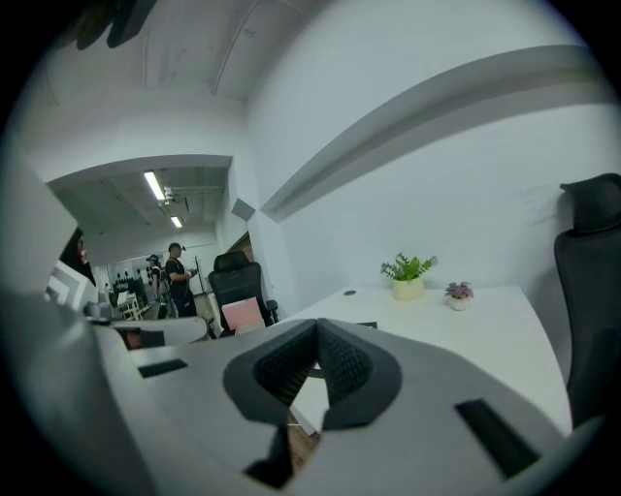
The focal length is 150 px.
Input: Estimate how far from the lens the point at (406, 131) is. (Unit: centimetres) Use a full sentence.
Output: The z-distance from the camera to the point at (406, 131) is 45.7 cm.
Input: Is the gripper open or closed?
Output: Nearly closed, with the tips together
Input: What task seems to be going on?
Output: No clear task can be made out, as the gripper is just above a desk and doesn't appear to be handling anything.
Input: Tell me how far into the scene the point at (436, 327) sits, measured from the camera. (Unit: centimetres) Use a full sentence.
Output: In camera coordinates, the point at (436, 327) has a depth of 29.0 cm.
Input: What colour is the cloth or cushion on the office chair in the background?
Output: It is pink.
Input: Can you tell how far the small potted plant near (408, 274) is from the camera (centimetres)? Use a full sentence.
Output: In this image, the depth of the small potted plant near (408, 274) is roughly 49.9 cm.
